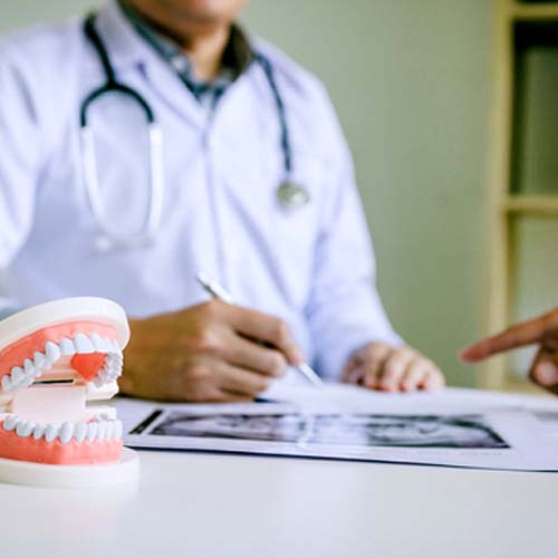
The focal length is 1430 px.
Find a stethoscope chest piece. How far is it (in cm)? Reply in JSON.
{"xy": [292, 195], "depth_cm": 157.3}
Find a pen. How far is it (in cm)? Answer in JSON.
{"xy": [230, 300], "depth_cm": 119.6}
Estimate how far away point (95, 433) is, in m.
0.84
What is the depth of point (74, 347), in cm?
81.5
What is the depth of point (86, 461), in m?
0.84
